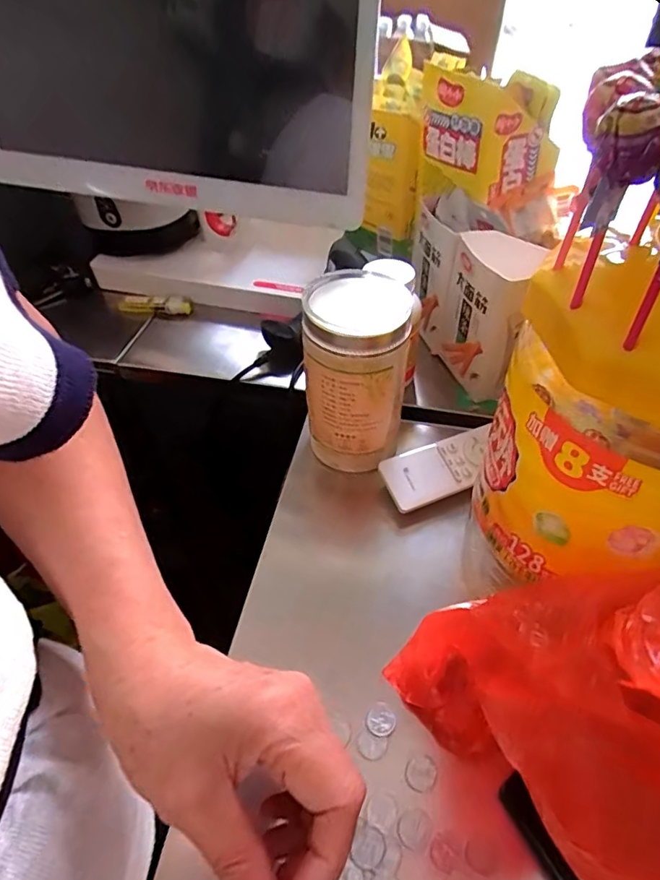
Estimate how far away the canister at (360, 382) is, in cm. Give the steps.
Edges: (366, 269), (332, 469)
Physical size ≈ 15.7 cm
Size in the image = √((366 − 332)² + (469 − 269)²) = 203 px
Focal length ≈ 510 px
Distance = focal length × physical size / size in the image = 510 × 15.7 / 203 = 39.4 cm
